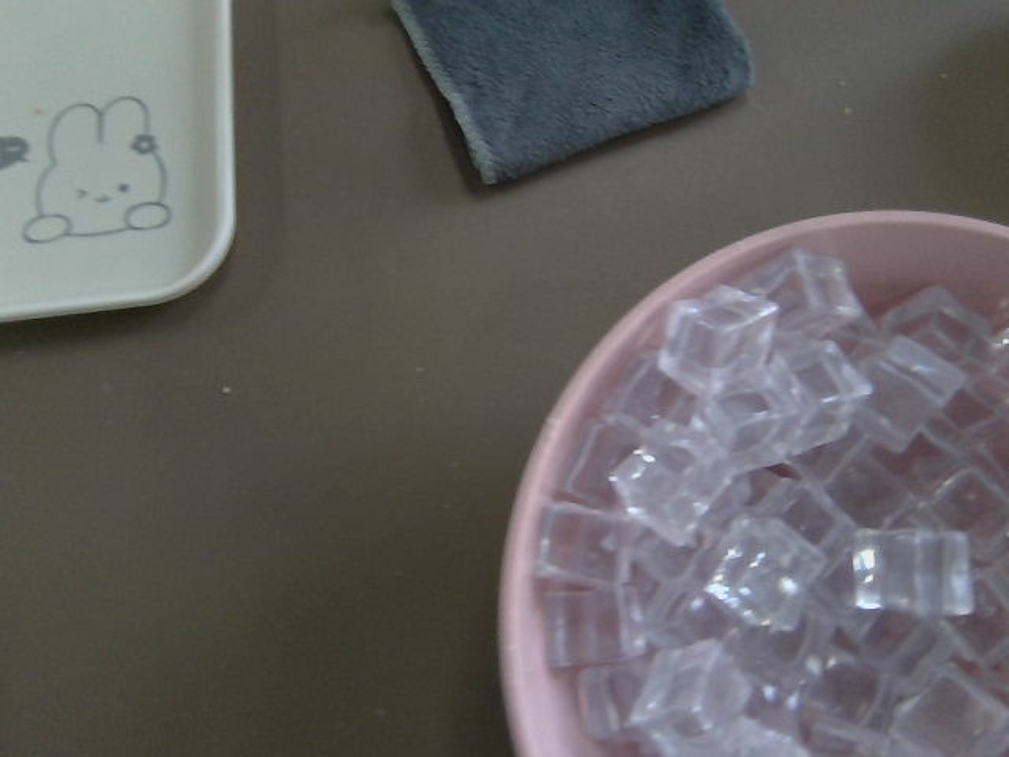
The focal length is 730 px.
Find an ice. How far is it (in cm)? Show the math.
Position in the image: (716, 346)
Endpoints: (704, 393), (729, 287)
Apparent span = √((729 - 704)² + (393 - 287)²) = 109 px
Physical span ≈ 3.0 cm
Depth = focal length × physical span / apparent span = 730 × 3.0 / 109 = 20.1 cm
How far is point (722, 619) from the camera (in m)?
0.215
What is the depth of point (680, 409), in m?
0.209
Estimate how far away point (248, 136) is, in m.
0.312
